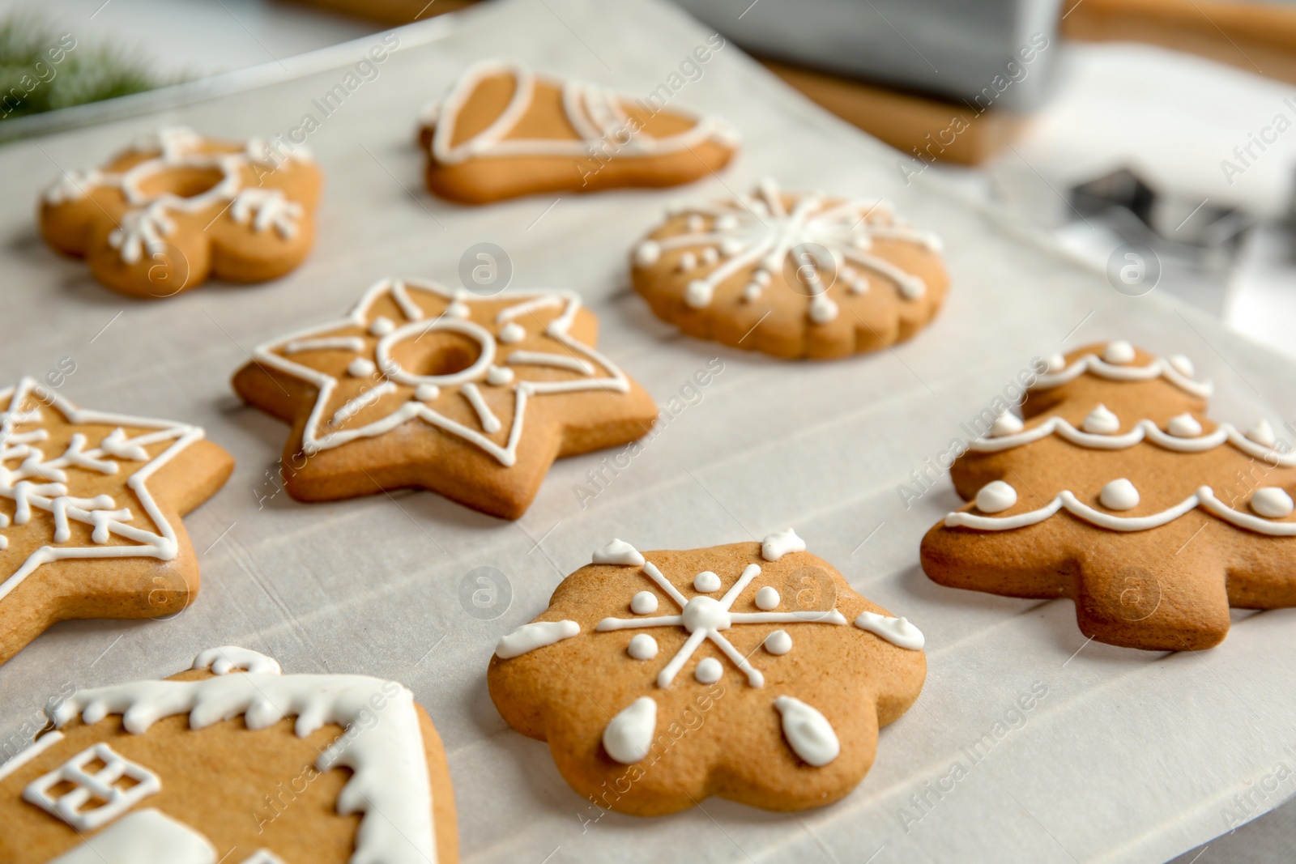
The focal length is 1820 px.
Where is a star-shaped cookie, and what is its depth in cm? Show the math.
Position in the image: (444, 397)
Edges: (249, 401), (641, 389)
Size in pixels = sqrt((641 - 249)**2 + (401 - 389)**2) = 392 px
Real size ~ 7.8 cm
Depth = focal length * real size / size in pixels = 1820 * 7.8 / 392 = 36.2 cm
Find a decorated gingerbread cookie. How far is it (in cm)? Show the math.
Position in the image: (709, 676)
Edges: (488, 680), (923, 676)
Size in pixels = sqrt((923 - 488)**2 + (680 - 676)**2) = 435 px
Real size ~ 7.4 cm
Depth = focal length * real size / size in pixels = 1820 * 7.4 / 435 = 31.0 cm
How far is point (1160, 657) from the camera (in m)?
0.323
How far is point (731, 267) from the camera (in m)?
0.394
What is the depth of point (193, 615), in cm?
33.1
